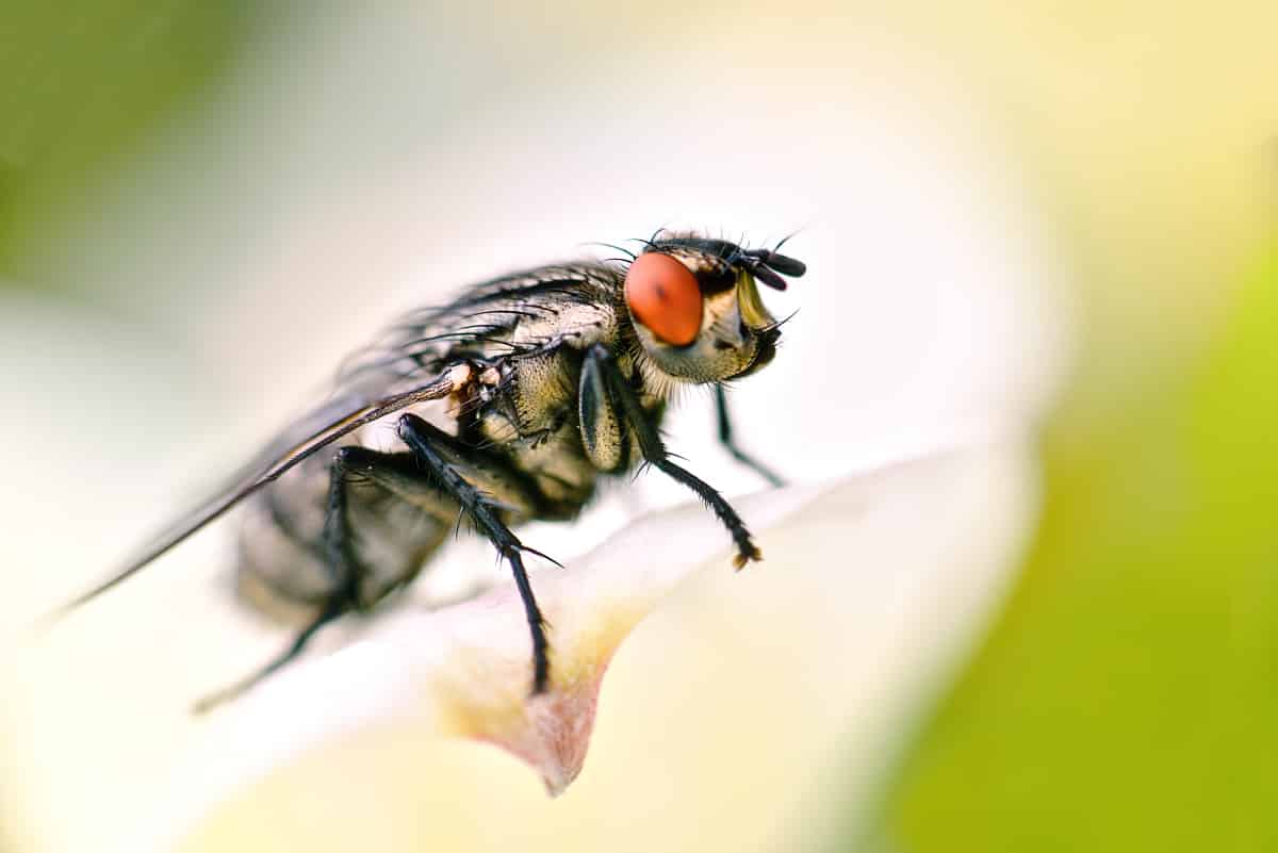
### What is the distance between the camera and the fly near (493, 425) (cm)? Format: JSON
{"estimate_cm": 3.1}

